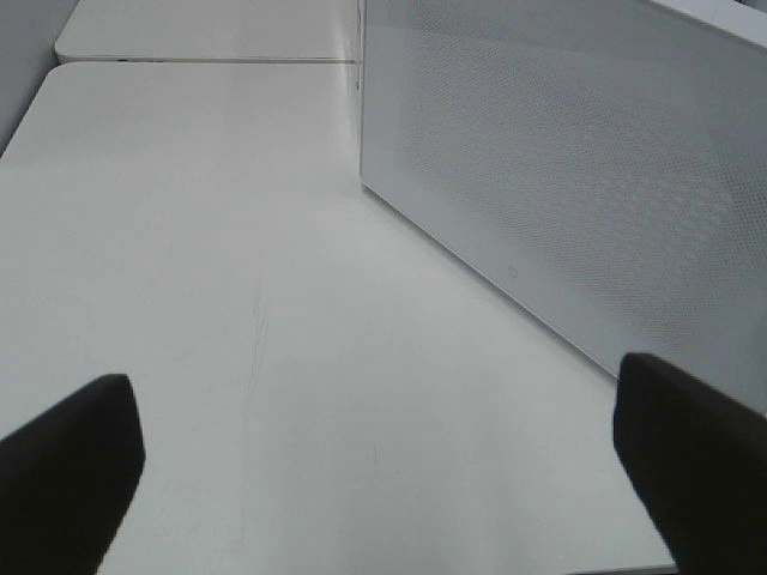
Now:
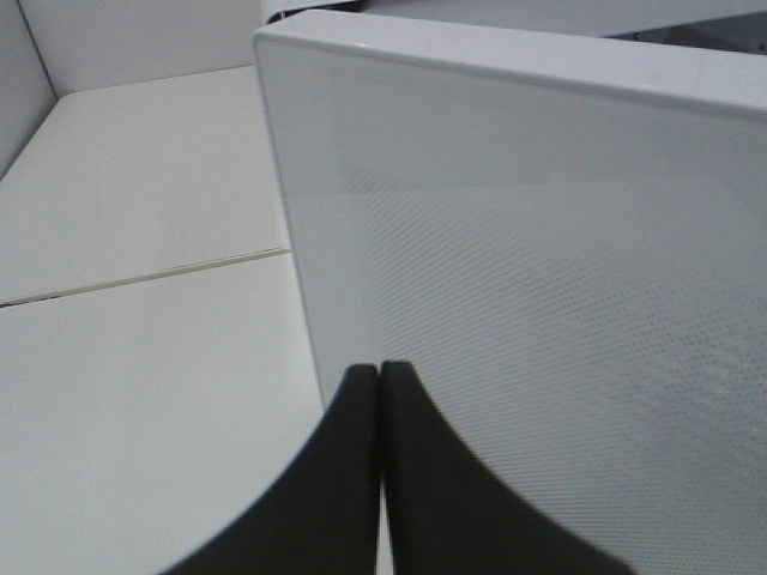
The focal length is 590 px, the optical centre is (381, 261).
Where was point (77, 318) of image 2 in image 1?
[179, 79]
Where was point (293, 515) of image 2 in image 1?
on the gripper
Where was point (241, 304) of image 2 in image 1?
[300, 93]
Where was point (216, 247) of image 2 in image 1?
[283, 48]
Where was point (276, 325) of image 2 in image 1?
[324, 111]
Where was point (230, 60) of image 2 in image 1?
out of view
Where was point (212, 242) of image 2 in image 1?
[280, 44]
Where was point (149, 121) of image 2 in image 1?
out of view
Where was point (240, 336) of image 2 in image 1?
[298, 113]
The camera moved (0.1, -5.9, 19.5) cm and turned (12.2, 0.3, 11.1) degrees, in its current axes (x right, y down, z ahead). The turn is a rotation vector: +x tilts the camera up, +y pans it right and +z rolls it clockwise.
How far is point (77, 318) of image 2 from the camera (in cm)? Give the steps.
Same point in image 1: (179, 79)
Lens distortion: small
Without the rotation = (179, 79) rotated by (-12.2, -0.3, -11.1) degrees = (164, 250)
Parallax in x = 164 - 77 = 87 px
Pixels from centre = 164 - 381 = -217 px
Depth = (focal length · move right - pixels from centre · move ahead) / parallax = (590 · 0.1 - (-217) · 19.5) / 87 = (59 - (-4231.5)) / 87 = 4290.5 / 87 = 49.3 cm
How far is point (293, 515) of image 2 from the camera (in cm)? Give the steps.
Same point in image 1: it moves with the camera, so can't triangulate
Estimated depth ≈ 7.0 cm
